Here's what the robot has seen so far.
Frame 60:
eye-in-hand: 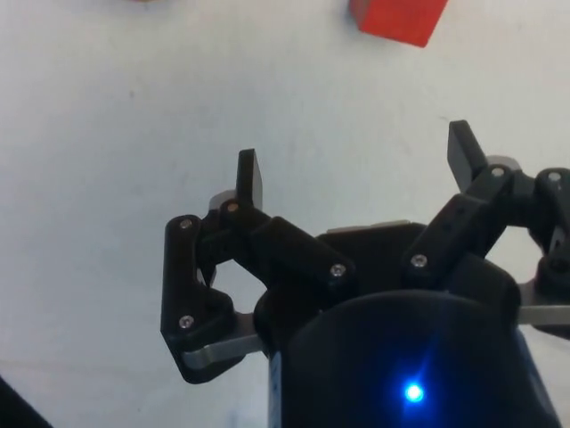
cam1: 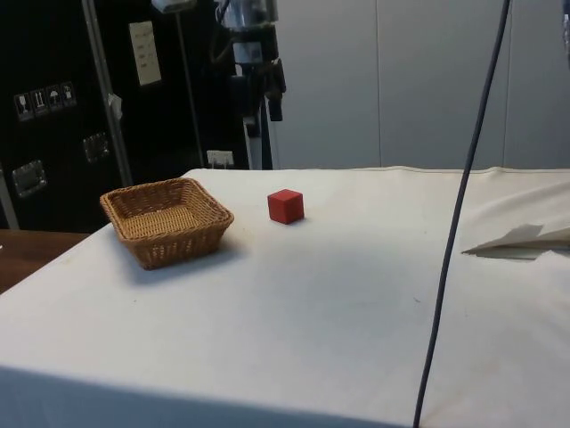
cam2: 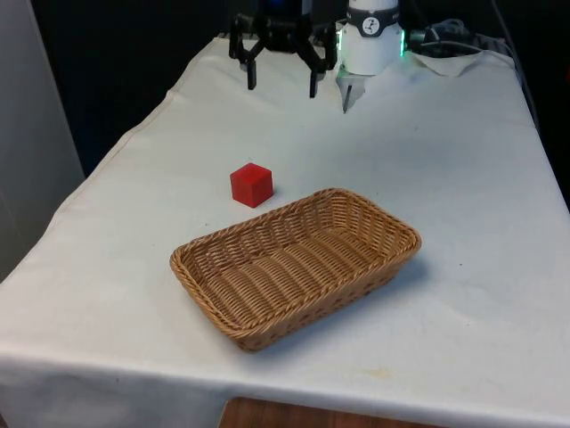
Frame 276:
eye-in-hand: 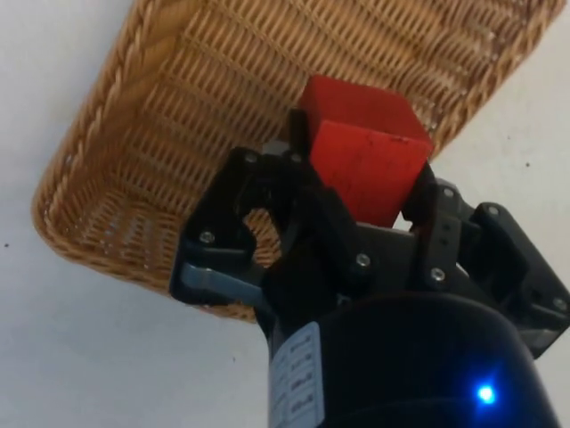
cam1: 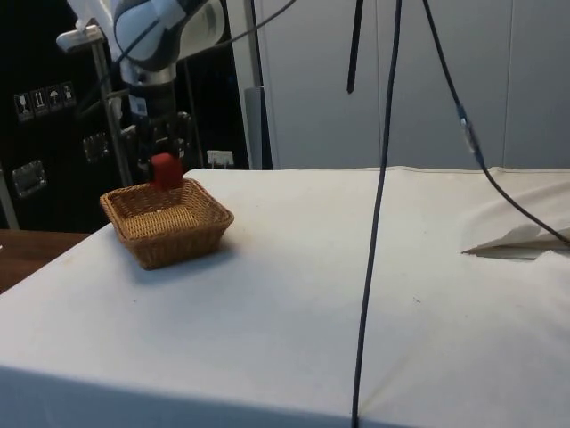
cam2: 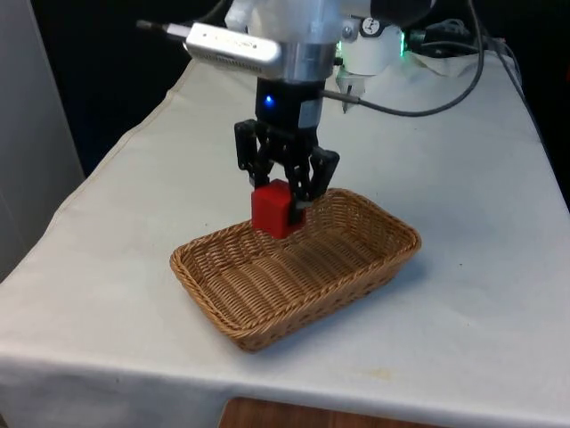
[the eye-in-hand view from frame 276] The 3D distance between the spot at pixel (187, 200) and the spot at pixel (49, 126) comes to 0.098 meters.
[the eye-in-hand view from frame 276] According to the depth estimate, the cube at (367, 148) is 0.206 meters from the camera.
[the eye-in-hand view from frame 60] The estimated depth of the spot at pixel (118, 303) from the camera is 0.583 meters.
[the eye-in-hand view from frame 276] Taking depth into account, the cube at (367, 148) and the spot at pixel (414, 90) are 0.148 meters apart.
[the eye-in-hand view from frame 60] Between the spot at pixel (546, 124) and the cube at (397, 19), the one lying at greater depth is the spot at pixel (546, 124).
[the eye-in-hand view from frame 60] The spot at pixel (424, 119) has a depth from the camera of 0.461 meters.
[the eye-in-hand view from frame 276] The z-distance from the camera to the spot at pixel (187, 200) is 0.373 meters.
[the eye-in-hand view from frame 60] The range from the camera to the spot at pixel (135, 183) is 0.481 meters.
